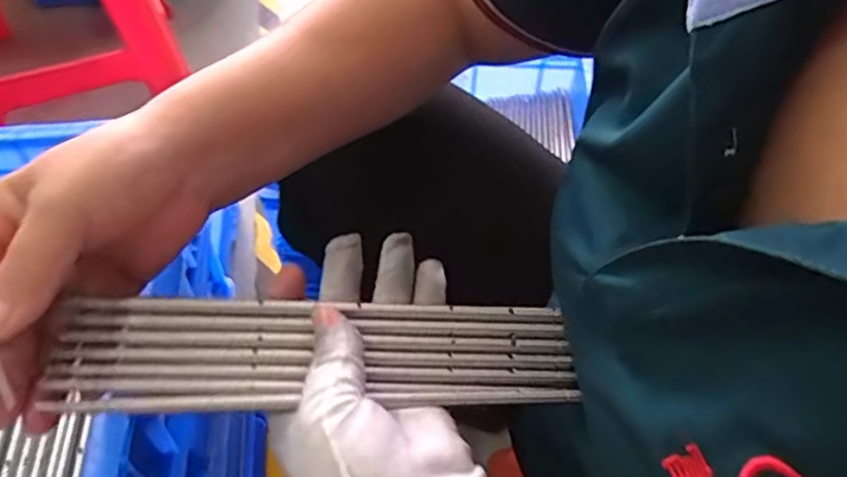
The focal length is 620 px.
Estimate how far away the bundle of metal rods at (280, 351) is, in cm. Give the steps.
Edge pixels: (44, 358), (571, 354)
Physical span: about 25.4 cm
Span in pixels = sqrt((571 - 44)^2 + (358 - 354)^2) = 527 px
Distance = focal length * physical span / span in pixels = 620 * 25.4 / 527 = 29.9 cm
